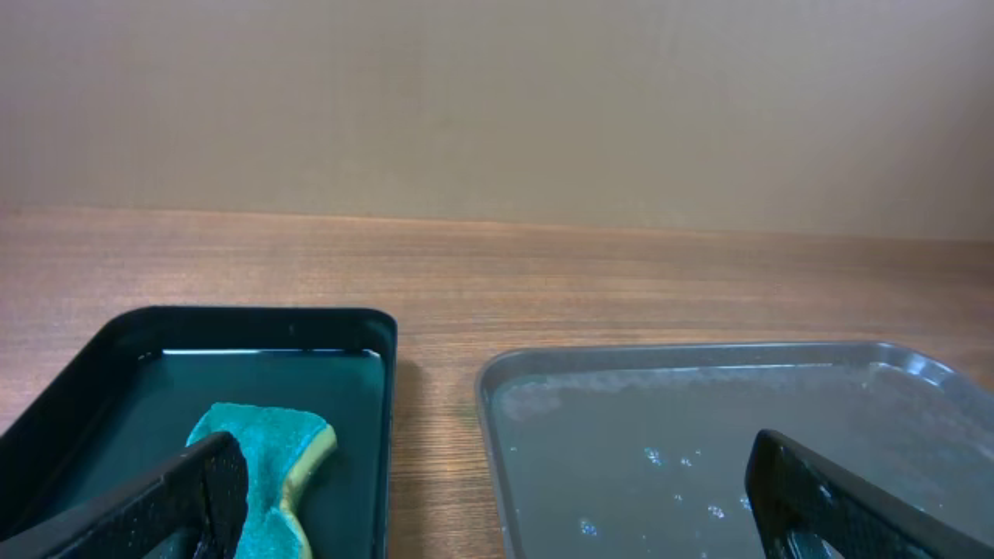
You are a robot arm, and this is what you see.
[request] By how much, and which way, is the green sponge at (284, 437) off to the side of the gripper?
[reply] 114 millimeters to the left.
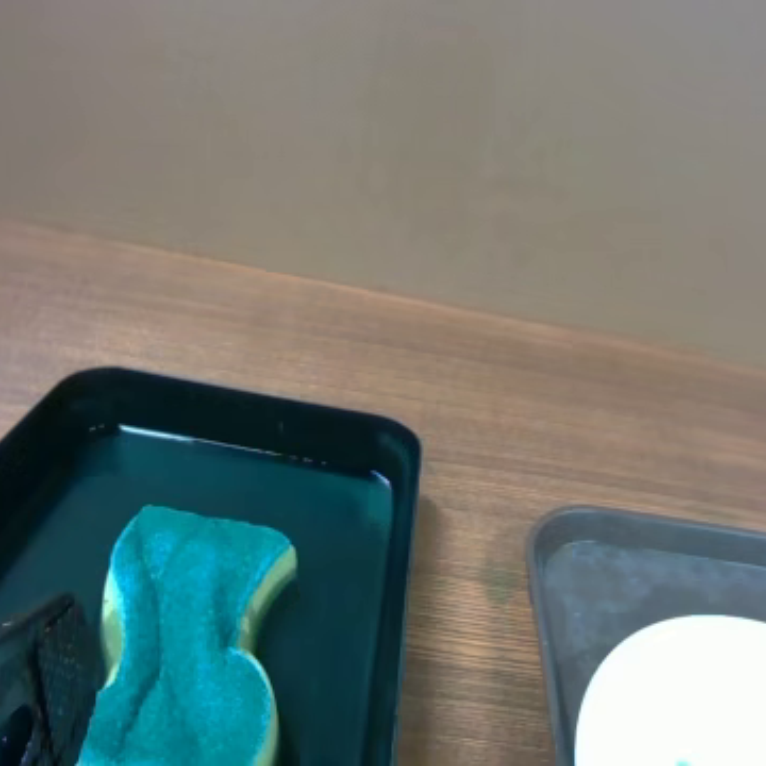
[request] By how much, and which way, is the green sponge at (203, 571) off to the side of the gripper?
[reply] 92 millimeters to the left.
